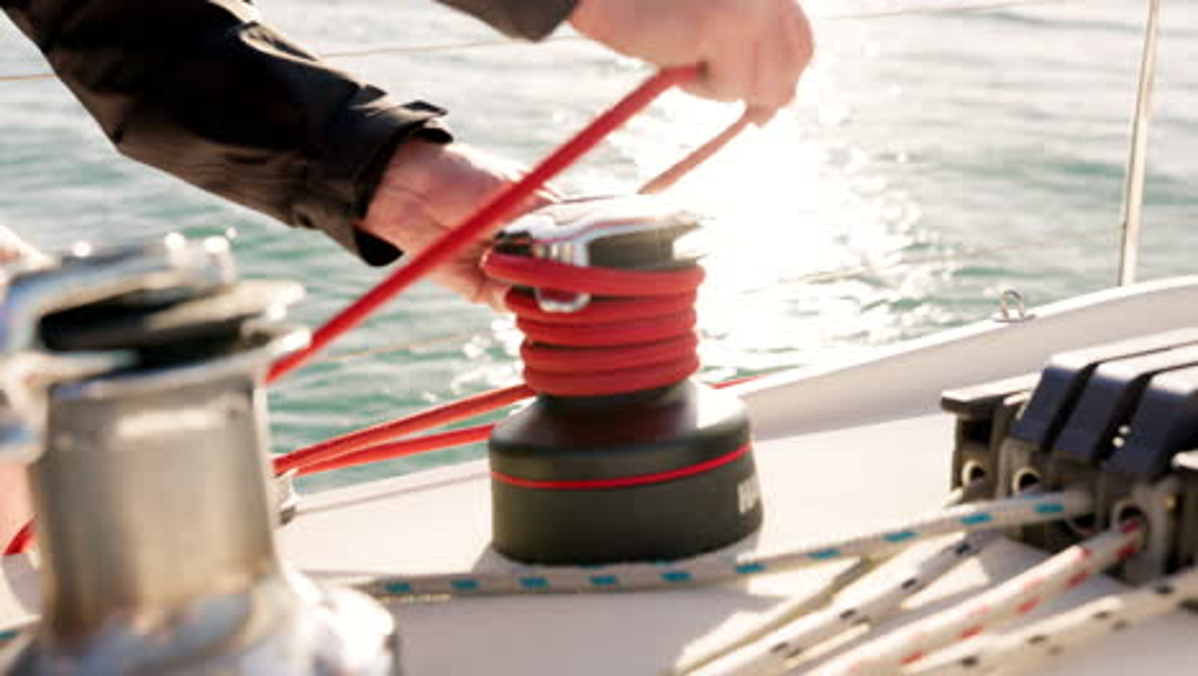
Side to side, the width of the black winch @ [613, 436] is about 0.13 metres.
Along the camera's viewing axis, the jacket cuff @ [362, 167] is 1.60 metres out.
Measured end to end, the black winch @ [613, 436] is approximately 0.21 metres.
